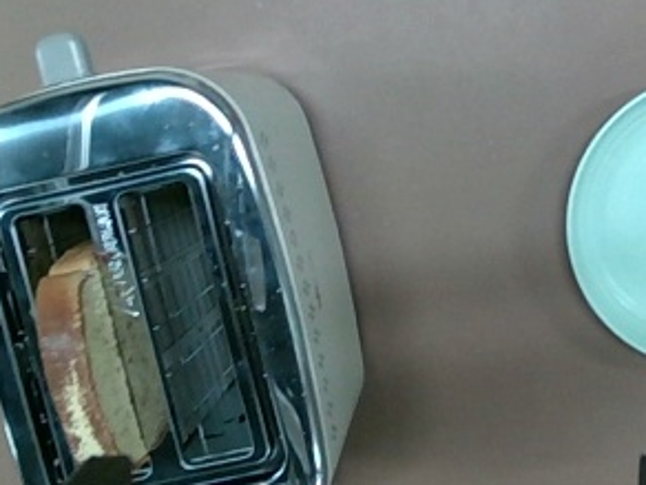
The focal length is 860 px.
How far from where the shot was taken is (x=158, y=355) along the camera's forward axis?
0.444 meters

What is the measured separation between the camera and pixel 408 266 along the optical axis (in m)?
0.594

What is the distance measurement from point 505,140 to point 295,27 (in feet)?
0.529

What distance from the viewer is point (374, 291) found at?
1.972 ft

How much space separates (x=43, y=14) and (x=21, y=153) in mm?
214

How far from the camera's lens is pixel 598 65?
1.797 feet

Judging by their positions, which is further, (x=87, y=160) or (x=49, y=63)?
(x=49, y=63)

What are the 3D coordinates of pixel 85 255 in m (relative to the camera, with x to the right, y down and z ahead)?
(-0.111, 0.005, 0.429)

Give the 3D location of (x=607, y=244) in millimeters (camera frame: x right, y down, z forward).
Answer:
(191, 2, 562)

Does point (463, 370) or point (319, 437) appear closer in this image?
point (319, 437)

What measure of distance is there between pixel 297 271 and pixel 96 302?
0.312 feet

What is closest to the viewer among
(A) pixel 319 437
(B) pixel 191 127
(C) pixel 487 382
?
(B) pixel 191 127

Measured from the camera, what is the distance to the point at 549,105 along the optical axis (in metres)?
0.558

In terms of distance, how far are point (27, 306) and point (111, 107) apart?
10.7 cm

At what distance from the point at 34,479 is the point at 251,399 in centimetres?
11.5

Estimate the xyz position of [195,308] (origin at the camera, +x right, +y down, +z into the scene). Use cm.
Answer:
(-6.5, 3.3, 46.7)

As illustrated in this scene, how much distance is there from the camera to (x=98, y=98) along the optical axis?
41.7cm

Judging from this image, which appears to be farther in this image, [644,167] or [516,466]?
[516,466]

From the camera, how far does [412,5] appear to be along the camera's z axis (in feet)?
1.837

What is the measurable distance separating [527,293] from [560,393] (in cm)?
7.5

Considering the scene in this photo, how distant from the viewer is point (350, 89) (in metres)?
0.577

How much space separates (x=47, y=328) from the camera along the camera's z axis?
1.292 ft

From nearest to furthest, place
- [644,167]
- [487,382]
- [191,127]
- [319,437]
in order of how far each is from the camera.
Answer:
[191,127], [319,437], [644,167], [487,382]
